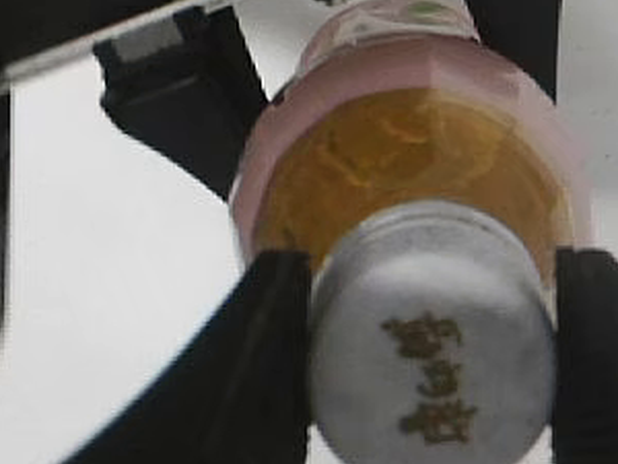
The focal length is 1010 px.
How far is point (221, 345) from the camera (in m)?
0.094
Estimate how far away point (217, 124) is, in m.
0.190
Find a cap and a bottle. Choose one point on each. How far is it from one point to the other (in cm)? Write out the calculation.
Cap: at (433, 339), depth ≈ 10.7 cm
Bottle: at (410, 163), depth ≈ 14.0 cm
Difference across the image ≈ 1.7 cm
Depth difference = 14.0 - 10.7 = 3.3 cm
Distance = √(difference across the image² + depth difference²) = √(1.7² + 3.3²) = 3.7 cm
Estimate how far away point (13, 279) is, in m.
0.325
